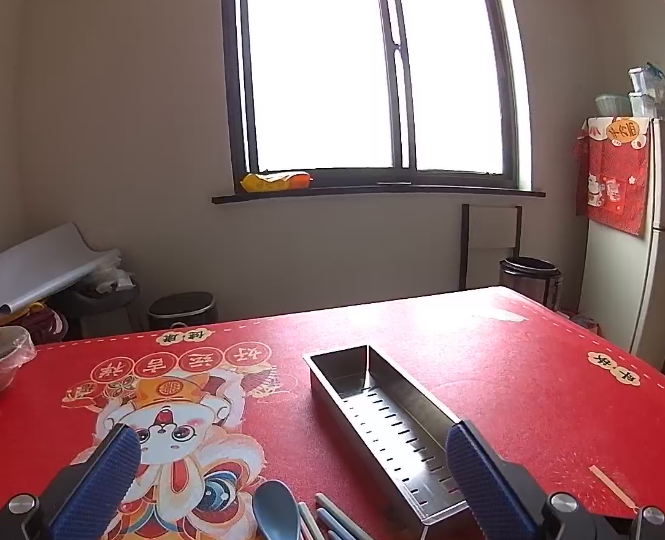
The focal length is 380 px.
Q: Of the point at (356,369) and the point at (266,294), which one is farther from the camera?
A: Probably the point at (266,294).
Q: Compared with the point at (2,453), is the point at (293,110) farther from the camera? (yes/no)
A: yes
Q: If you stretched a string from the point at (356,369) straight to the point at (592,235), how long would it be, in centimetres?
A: Around 180.6 cm, point to point.
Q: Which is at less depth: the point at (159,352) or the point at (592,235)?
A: That's the point at (159,352).
